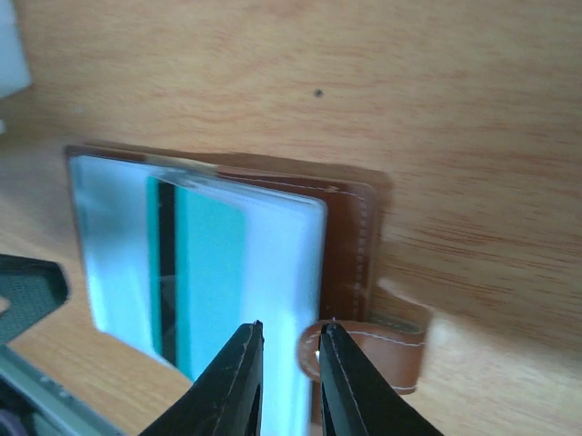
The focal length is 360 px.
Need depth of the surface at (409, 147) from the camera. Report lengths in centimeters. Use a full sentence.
The estimated depth of the surface at (409, 147) from the camera is 9.8 centimeters.
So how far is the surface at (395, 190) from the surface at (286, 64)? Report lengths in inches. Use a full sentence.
From the surface at (395, 190) to the surface at (286, 64) it is 2.0 inches.
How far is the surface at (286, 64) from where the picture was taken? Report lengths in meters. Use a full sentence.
The depth of the surface at (286, 64) is 0.110 meters.
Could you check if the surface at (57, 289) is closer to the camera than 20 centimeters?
yes
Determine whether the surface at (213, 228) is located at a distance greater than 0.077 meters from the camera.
yes
